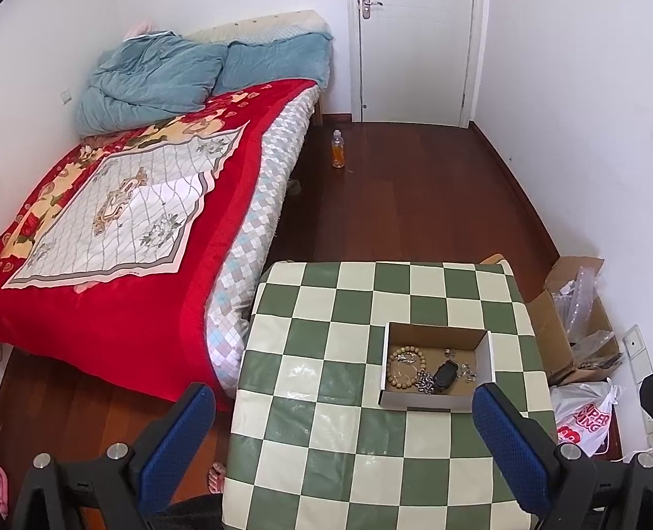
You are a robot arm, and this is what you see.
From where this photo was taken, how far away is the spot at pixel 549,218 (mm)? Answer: 1202 mm
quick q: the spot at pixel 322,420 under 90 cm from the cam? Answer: yes
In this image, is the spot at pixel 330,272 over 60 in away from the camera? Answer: no
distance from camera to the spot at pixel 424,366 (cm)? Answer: 49.6 cm
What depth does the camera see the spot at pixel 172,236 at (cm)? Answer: 69.9 cm
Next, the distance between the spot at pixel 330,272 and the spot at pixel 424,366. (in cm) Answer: 27.6 cm
